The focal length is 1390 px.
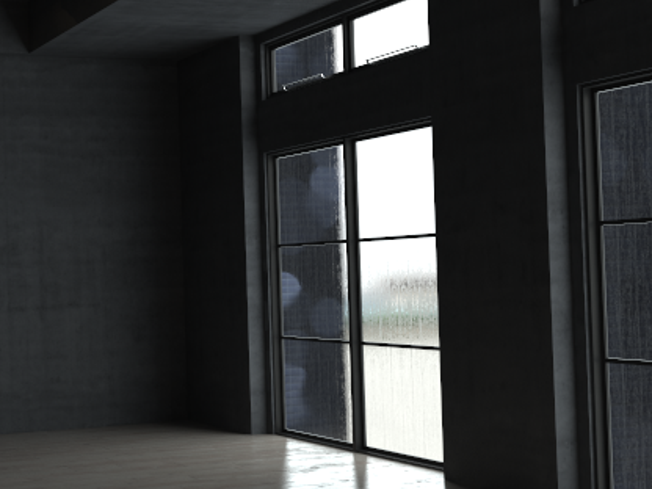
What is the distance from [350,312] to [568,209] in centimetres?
315

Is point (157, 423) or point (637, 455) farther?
point (157, 423)

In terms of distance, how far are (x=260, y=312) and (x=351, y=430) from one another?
180 centimetres

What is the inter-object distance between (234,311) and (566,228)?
5109mm

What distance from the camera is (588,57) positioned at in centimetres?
888

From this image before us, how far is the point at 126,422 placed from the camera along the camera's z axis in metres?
14.3

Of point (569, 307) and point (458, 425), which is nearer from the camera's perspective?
point (569, 307)

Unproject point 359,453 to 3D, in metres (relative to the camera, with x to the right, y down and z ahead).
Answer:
(0.28, 1.75, 11.69)

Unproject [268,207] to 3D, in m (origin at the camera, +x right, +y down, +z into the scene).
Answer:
(-0.55, -0.35, 13.21)

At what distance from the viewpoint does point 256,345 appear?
1324 cm

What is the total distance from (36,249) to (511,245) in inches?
244

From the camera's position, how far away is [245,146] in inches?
522

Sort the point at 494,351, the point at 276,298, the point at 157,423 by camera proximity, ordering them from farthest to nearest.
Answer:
the point at 157,423 → the point at 276,298 → the point at 494,351

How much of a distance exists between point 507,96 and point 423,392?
2.69m

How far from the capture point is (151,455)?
38.9 feet

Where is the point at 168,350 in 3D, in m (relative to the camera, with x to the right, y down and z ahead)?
(-1.66, 1.12, 14.57)

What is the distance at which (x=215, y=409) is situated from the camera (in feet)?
45.8

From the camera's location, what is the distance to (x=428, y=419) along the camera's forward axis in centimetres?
1087

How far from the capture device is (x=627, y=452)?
880 centimetres

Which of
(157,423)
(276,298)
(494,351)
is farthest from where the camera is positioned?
(157,423)

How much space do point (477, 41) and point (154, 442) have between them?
518cm

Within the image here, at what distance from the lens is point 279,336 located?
520 inches

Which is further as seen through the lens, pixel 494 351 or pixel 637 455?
pixel 494 351
